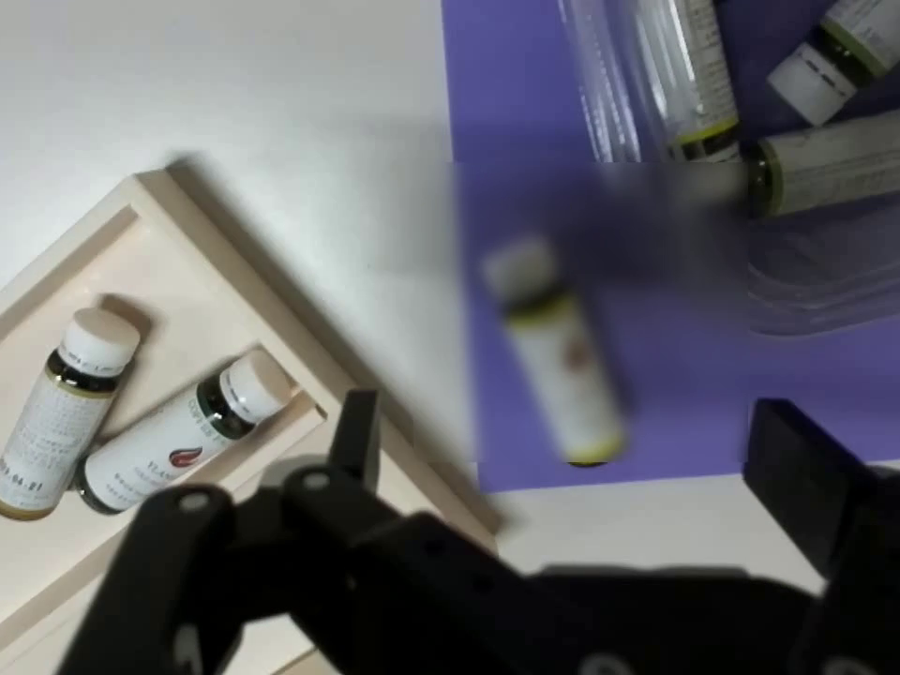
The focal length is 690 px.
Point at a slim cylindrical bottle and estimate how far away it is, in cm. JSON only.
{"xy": [895, 151], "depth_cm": 19.8}
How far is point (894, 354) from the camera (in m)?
0.246
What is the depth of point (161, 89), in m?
0.217
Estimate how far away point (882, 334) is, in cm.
24.4
